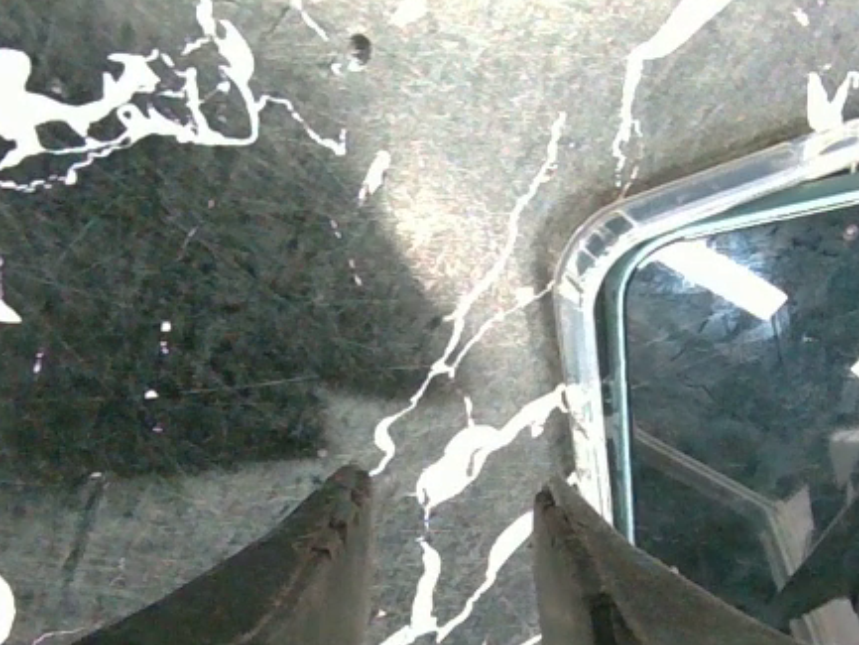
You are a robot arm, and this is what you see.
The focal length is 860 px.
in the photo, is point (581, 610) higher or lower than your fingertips Point (581, 610) is lower in the photo.
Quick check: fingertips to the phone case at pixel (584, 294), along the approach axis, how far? 25 millimetres in the pointing direction.
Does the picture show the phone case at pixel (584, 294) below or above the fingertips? In the picture, the phone case at pixel (584, 294) is above the fingertips.
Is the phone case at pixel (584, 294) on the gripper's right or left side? I'd say right.
